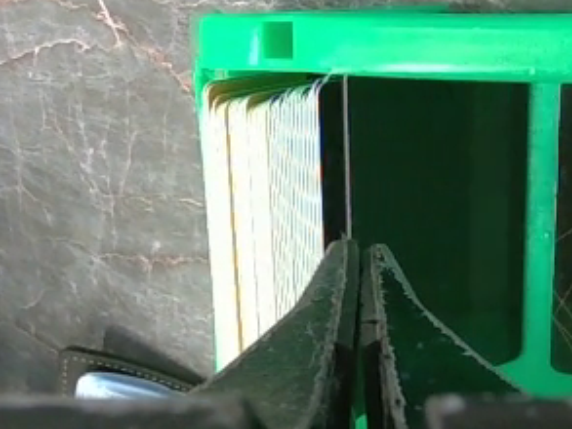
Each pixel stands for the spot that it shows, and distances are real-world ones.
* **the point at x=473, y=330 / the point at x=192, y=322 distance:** 11.0 cm
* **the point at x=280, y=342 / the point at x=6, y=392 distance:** 27.9 cm
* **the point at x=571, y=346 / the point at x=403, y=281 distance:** 10.1 cm
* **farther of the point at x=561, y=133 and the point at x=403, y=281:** the point at x=561, y=133
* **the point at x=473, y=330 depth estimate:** 20.5 cm
